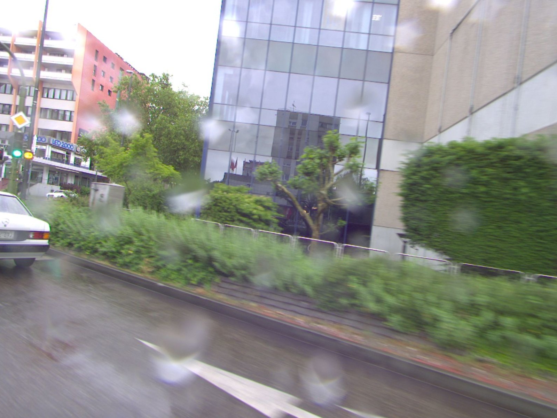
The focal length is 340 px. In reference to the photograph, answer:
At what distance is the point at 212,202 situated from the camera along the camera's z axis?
1289 centimetres

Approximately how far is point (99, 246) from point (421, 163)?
8.06 meters

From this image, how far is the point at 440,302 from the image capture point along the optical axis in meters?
4.69

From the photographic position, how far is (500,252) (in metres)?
8.00

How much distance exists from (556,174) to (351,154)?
5.85 metres

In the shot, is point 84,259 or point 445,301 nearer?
point 445,301

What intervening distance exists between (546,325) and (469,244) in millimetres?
4467

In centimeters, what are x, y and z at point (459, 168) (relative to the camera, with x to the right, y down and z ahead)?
(443, -95, 850)

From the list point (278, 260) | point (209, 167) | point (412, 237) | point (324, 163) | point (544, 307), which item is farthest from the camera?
point (209, 167)

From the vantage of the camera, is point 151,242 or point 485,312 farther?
point 151,242

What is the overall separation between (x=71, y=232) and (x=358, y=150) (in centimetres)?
910

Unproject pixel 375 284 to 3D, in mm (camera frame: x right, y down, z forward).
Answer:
(1492, 1119, 5270)

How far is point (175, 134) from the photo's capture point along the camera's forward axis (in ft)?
113

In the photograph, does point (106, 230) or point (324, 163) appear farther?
point (324, 163)

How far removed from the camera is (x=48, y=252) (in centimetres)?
588

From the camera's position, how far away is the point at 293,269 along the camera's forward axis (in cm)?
581

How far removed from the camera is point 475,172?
8209mm

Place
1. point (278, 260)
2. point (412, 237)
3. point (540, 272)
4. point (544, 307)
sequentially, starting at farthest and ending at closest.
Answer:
point (412, 237) > point (540, 272) > point (278, 260) > point (544, 307)

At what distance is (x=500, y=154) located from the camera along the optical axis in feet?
26.5

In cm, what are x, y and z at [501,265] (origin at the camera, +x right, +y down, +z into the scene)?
(518, 128, 800)

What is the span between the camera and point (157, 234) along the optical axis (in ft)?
24.8

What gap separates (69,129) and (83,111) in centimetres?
421

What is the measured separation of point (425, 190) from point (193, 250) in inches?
235
